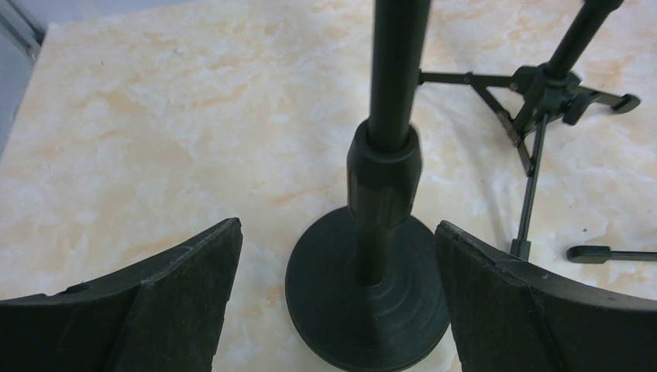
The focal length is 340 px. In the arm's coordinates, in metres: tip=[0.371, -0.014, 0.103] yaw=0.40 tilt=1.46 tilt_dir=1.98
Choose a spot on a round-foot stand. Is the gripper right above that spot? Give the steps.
Round-foot stand: at (364, 303)
Where the gripper would land: (341, 280)
Offset right in the image ≈ 0.013 m
Offset up in the image ≈ -0.014 m
Image right, in the arm's axes = (cos(yaw), sin(yaw)) = (cos(0.40), sin(0.40)) = (0.921, 0.389)
Image up, in the arm's axes = (-sin(yaw), cos(yaw)) = (-0.389, 0.921)
Move = offset right × image right + offset up × image up = 0.013 × (0.921, 0.389) + (-0.014) × (-0.389, 0.921) = (0.017, -0.008) m
Goal = tip + move = (0.371, -0.014) + (0.017, -0.008) = (0.388, -0.022) m
Length of the move = √(0.017² + (-0.008)²) = 0.019 m
Lined up (within 0.02 m)? 0.019 < 0.02, so yes
